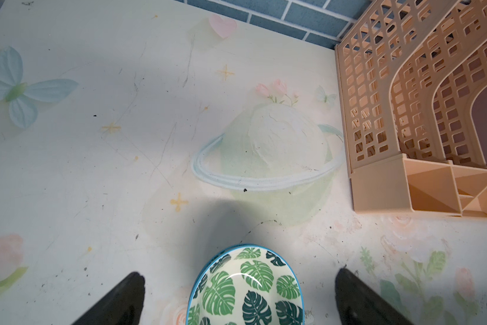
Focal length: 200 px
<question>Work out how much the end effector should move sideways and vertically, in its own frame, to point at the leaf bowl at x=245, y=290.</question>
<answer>8 millimetres right and 155 millimetres down</answer>
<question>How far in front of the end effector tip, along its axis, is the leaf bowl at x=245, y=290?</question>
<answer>85 millimetres</answer>
